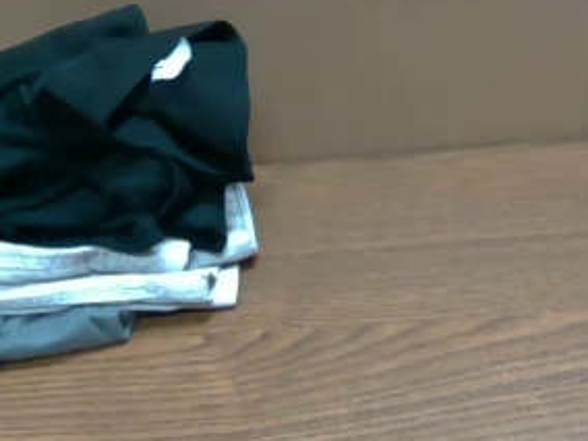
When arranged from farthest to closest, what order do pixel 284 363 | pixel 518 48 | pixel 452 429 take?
1. pixel 518 48
2. pixel 284 363
3. pixel 452 429

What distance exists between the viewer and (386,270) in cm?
45.3

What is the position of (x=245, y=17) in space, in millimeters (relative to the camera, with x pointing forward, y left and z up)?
(561, 40, 166)

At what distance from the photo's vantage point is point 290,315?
41.8 cm

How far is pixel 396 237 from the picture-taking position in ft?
1.612

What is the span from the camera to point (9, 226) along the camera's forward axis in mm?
397

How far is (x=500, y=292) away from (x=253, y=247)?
16.6 centimetres

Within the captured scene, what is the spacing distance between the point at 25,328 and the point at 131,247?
3.04 inches

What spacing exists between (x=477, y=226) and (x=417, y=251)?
5.5cm

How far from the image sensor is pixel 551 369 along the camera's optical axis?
0.351 meters

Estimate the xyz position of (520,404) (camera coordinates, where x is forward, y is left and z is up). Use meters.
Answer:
(0.332, -0.114, -0.093)

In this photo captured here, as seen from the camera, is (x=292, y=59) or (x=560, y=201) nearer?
(x=560, y=201)

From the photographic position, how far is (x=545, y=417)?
1.056 feet

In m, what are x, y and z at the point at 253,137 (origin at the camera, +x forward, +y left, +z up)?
(0.617, 0.037, 0.075)

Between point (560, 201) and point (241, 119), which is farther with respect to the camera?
point (560, 201)

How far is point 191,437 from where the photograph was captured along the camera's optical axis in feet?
1.100

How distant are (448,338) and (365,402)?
6.9 centimetres

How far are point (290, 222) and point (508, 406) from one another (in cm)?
24.3

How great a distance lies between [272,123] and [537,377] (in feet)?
1.130

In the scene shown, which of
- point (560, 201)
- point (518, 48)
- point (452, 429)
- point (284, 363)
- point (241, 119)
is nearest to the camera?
point (452, 429)

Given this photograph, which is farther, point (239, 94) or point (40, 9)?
point (40, 9)

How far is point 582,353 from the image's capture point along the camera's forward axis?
36.0 cm

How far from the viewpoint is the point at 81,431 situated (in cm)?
34.7
